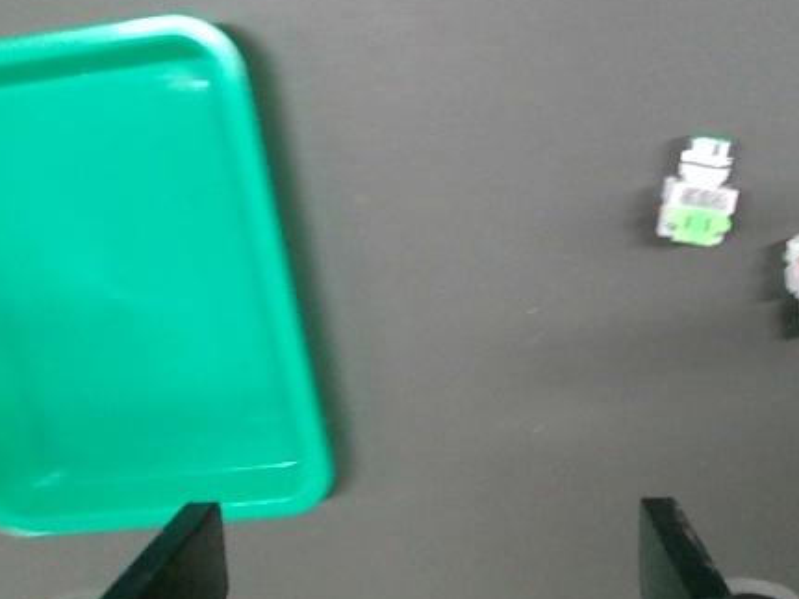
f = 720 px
Prompt: What's the left-right separation from the fingertips to the green tray at pixel <86, 254>? Roughly is fine.
Response: left 26 centimetres

Prompt: Find the distance between the green tray at pixel <86, 254> and the camera. Roughly is fine.
Response: 48 centimetres

Prompt: The green tray at pixel <86, 254> relative to the end effector axis, up/down, as seen from the wrist camera? Roughly is fine.
Response: up 5 centimetres

